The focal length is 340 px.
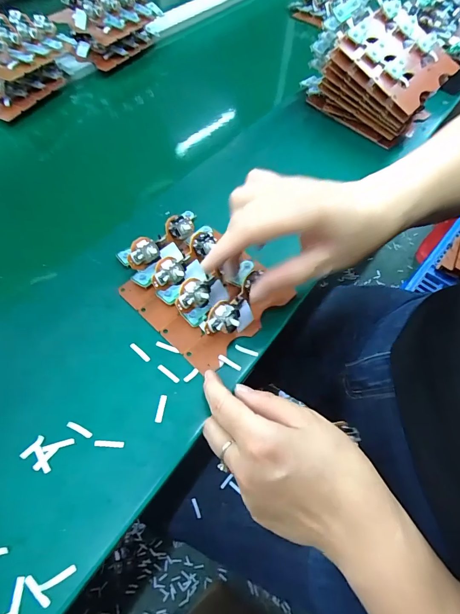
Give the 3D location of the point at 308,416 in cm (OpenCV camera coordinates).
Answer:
(5.3, 7.4, 22.9)

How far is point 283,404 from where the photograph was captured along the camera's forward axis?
0.790 feet

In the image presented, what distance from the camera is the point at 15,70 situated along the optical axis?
1.500 feet

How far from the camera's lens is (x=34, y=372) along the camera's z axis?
281 millimetres

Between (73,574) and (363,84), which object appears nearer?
(73,574)

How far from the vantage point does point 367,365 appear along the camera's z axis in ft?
1.13

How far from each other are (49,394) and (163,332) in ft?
0.33

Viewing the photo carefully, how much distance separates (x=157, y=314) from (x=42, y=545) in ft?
0.59

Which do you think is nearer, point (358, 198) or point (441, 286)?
point (358, 198)

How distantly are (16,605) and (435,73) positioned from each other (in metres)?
0.63

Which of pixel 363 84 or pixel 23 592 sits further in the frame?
pixel 363 84

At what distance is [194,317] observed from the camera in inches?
11.76

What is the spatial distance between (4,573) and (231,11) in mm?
950

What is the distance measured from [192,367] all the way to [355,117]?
0.40m

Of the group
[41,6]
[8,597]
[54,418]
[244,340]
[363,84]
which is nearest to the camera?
[8,597]

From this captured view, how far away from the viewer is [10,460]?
240 mm

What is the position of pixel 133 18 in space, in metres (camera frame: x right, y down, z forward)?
(-0.158, -0.476, 0.561)

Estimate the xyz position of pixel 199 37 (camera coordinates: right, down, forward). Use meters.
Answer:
(-0.062, -0.546, 0.691)

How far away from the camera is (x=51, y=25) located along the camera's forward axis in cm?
49.6

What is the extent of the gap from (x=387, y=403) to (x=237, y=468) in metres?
0.17

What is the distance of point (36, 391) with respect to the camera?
0.27 m

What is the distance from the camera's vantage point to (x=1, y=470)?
0.777 feet

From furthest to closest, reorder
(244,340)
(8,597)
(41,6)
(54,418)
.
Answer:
(41,6)
(244,340)
(54,418)
(8,597)
